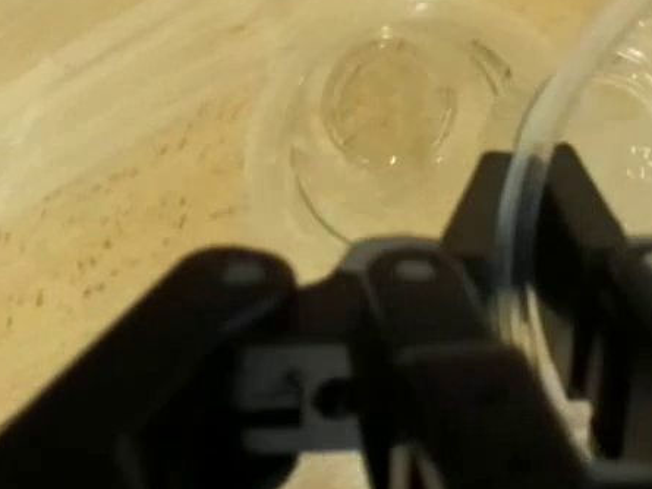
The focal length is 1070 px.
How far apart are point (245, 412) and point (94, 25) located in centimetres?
28.8

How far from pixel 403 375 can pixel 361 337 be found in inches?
0.57

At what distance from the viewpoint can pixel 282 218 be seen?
1.247ft

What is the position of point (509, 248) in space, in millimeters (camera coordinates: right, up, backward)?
(23, 0, -136)

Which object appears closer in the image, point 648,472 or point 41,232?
point 648,472

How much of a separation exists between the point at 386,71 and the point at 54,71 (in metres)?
0.11

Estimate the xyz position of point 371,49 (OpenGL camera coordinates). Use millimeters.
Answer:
(16, 67, -366)

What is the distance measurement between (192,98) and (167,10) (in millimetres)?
31

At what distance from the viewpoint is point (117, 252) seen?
38.5 cm

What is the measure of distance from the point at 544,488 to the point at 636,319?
0.04 meters

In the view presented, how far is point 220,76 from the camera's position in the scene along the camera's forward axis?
369 mm

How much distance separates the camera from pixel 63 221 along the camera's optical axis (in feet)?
1.25

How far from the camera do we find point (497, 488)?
84 mm

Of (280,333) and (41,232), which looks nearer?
(280,333)

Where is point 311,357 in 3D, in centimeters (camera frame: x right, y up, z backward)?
(-0.1, -1.2, -11.3)

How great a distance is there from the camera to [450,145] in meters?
0.37

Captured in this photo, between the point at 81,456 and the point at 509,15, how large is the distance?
29.7 cm

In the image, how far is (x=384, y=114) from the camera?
37.1 centimetres

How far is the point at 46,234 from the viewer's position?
0.38m

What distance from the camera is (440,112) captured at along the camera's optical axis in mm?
371
